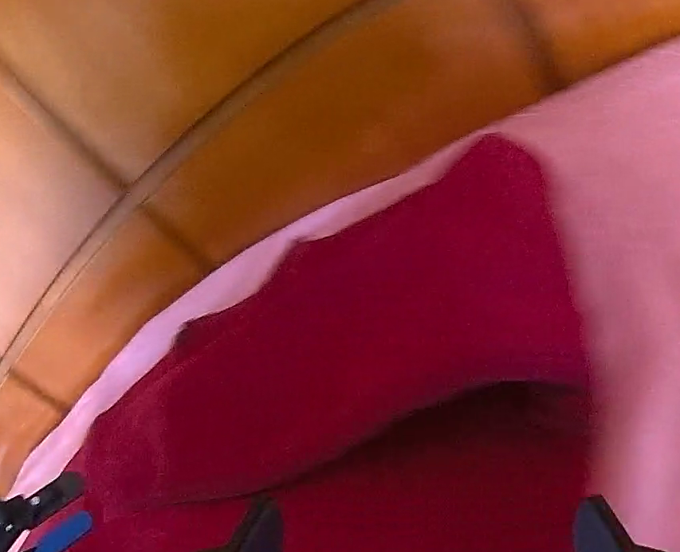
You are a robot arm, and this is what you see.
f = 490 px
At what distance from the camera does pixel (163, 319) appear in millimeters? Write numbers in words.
five hundred four millimetres
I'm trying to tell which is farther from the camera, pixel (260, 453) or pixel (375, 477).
pixel (260, 453)
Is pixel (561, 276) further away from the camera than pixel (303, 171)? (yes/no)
no
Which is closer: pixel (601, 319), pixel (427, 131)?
pixel (601, 319)
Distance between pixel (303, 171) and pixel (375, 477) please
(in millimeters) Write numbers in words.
three hundred sixteen millimetres
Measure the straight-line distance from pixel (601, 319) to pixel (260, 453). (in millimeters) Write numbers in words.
one hundred sixty-seven millimetres
